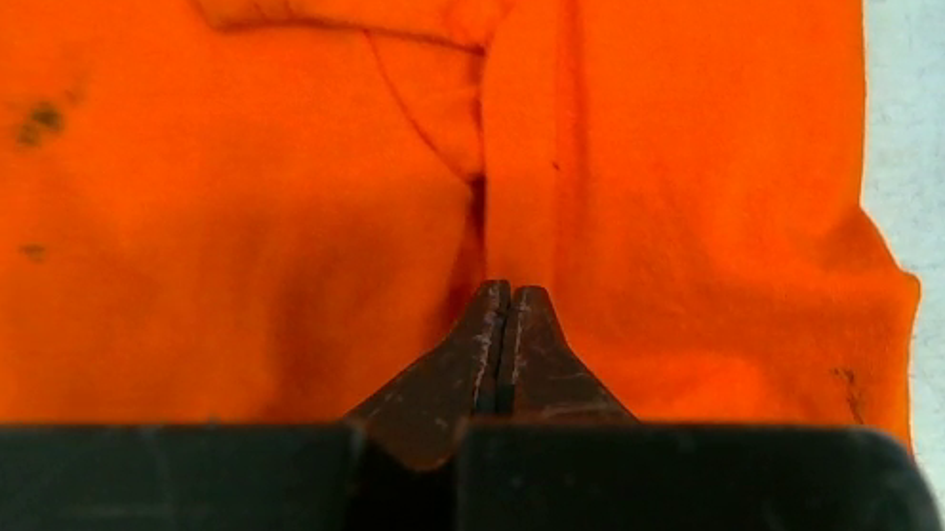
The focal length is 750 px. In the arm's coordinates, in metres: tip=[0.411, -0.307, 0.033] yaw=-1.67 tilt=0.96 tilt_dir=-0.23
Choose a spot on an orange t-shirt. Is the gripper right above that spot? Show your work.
Orange t-shirt: pixel (330, 40)
Spot straight below the gripper: (506, 299)
Offset right in the image ≈ -0.038 m
Offset up in the image ≈ 0.055 m
Image right, in the arm's axes = (cos(yaw), sin(yaw)) = (cos(-1.67), sin(-1.67)) = (-0.099, -0.995)
Image up, in the arm's axes = (-sin(yaw), cos(yaw)) = (0.995, -0.099)
Move = offset right × image right + offset up × image up = -0.038 × (-0.099, -0.995) + 0.055 × (0.995, -0.099) = (0.058, 0.032) m
Goal = tip + move = (0.411, -0.307) + (0.058, 0.032) = (0.469, -0.275) m
Length of the move = √(0.058² + 0.032²) = 0.066 m
Lined up (within 0.02 m)? 0.066 ≥ 0.02, so no
